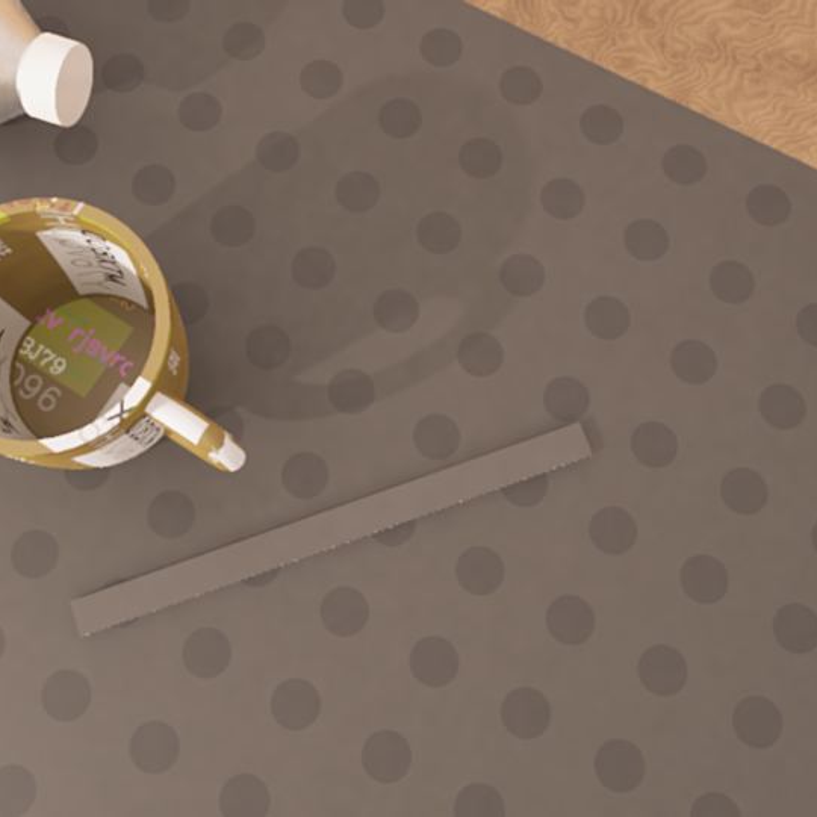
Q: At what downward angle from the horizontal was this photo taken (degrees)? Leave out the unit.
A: 78
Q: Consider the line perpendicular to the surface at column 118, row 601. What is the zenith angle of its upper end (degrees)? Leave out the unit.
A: 0
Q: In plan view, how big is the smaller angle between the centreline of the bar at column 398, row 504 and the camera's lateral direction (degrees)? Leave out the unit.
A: 20
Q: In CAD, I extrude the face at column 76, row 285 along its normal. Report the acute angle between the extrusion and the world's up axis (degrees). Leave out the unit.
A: 81
